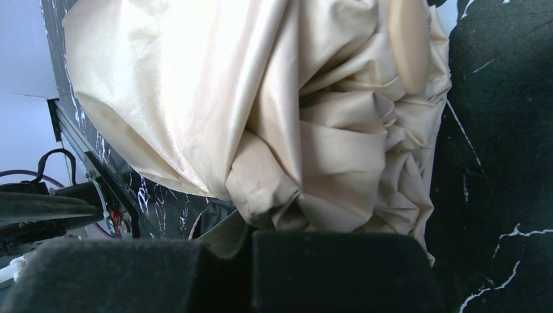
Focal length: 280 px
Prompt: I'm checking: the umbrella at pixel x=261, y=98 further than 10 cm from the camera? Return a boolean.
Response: False

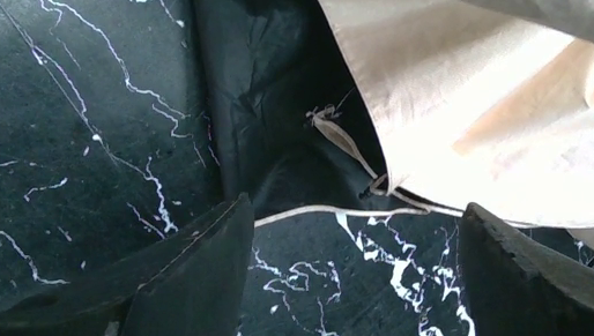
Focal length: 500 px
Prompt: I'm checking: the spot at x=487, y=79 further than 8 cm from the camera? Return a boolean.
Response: True

